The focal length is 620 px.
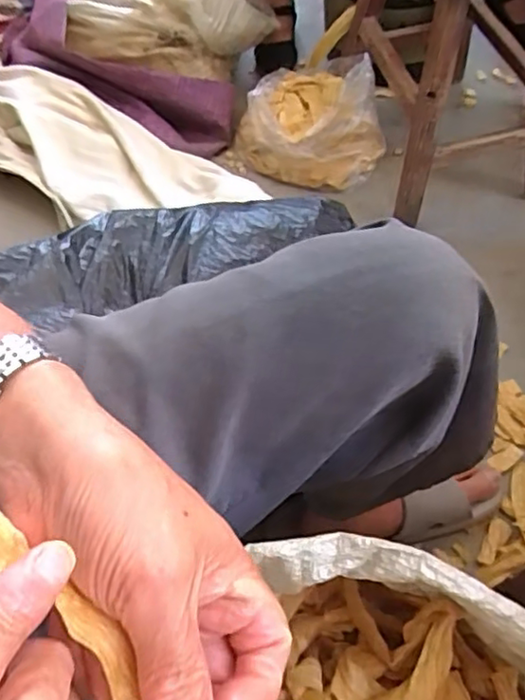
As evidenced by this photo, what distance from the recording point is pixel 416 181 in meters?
0.95

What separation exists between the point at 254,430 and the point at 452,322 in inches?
4.98

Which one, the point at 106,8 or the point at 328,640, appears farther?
the point at 106,8

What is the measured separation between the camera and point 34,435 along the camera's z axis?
0.23 m

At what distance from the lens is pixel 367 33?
100.4cm

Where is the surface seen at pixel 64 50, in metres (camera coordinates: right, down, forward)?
(-0.359, -0.543, 1.111)

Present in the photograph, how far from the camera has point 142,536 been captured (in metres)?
0.21

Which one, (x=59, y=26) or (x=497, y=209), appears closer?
(x=497, y=209)

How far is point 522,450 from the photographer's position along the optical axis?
0.79 meters

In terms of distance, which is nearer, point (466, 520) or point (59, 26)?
point (466, 520)

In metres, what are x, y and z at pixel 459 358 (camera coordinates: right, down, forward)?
(0.110, 0.004, 0.347)

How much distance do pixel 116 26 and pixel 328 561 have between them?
1072 mm

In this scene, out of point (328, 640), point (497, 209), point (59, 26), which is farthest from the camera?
point (59, 26)

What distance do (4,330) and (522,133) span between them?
2.910 ft

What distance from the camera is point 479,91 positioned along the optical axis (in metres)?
1.22

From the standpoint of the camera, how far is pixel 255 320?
34.2cm

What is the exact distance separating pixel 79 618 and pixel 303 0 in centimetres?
158.7

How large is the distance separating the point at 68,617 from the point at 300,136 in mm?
922

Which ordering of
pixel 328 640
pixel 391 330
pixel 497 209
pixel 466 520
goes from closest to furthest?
pixel 391 330 → pixel 328 640 → pixel 466 520 → pixel 497 209

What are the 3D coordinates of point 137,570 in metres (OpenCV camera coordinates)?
(-0.041, 0.073, 0.208)

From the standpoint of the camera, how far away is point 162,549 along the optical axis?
21.2cm

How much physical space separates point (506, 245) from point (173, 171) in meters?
0.56

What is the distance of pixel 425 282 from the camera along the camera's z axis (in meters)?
0.34
